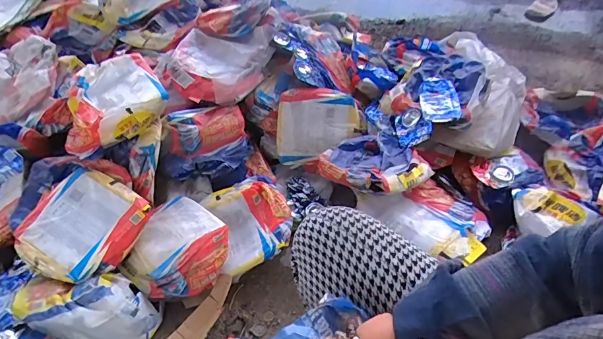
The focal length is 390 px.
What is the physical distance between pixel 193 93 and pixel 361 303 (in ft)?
2.797

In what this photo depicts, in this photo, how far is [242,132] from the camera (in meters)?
1.105

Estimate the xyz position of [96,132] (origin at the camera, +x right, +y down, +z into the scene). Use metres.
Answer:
(-0.503, -0.091, 0.952)

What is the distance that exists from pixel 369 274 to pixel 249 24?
977 millimetres

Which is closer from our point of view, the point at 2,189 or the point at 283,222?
the point at 283,222

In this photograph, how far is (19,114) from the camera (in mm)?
1129

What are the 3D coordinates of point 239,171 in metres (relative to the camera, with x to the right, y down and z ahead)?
(-0.182, 0.005, 1.130)

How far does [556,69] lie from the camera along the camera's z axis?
1.399 m

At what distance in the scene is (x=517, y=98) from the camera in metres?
1.189

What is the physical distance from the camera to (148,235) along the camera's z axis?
95.2cm

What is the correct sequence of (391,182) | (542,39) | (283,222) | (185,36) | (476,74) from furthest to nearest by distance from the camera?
(542,39)
(185,36)
(476,74)
(283,222)
(391,182)

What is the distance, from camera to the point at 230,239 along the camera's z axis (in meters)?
0.994

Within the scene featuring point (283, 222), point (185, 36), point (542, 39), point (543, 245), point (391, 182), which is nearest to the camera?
point (543, 245)

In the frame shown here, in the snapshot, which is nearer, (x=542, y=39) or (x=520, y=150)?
(x=520, y=150)

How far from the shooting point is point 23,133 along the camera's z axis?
108.1 centimetres

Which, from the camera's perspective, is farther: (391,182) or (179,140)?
(179,140)

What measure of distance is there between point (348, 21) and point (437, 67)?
395 millimetres

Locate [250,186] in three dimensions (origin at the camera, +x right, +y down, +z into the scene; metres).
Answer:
(-0.135, 0.046, 1.023)

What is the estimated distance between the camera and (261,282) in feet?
3.236

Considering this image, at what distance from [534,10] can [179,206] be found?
1789 mm

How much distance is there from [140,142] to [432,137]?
0.782 metres

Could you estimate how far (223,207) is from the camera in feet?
3.306

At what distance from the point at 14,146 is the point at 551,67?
1.760 m
